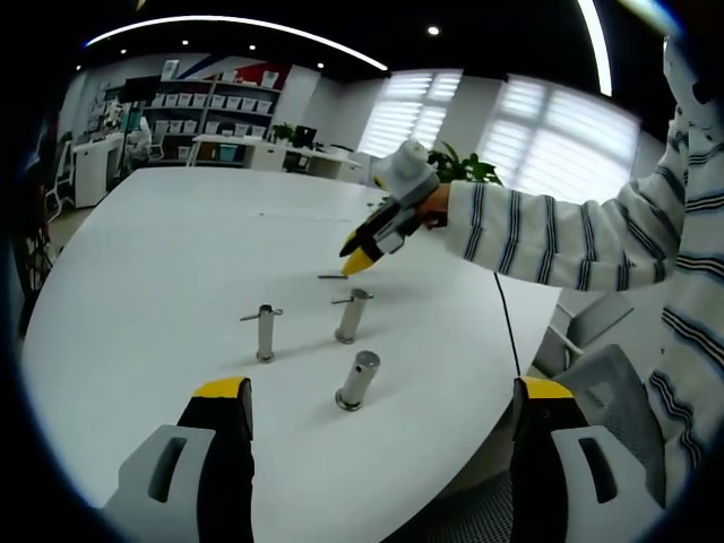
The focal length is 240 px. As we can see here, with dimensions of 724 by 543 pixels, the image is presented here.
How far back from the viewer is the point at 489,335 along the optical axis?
1.291 ft

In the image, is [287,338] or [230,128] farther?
[230,128]

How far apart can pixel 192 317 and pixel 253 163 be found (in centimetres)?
284.1

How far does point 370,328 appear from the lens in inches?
12.16

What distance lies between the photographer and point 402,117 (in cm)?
324.6

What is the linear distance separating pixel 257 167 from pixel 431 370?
2.953 m

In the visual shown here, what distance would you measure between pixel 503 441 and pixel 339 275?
0.358 meters

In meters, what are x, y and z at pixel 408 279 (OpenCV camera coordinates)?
(0.061, 0.006, 0.474)

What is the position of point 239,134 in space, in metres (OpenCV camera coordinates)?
(-2.823, -2.905, 3.621)

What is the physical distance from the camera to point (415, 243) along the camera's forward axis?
700 mm

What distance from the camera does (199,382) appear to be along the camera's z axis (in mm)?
153

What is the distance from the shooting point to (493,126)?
84.57 inches

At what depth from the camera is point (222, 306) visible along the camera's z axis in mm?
240

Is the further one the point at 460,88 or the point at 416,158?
the point at 460,88

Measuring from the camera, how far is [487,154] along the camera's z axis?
2275 millimetres

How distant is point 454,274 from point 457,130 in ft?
9.060

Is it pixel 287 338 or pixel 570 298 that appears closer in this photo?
pixel 287 338
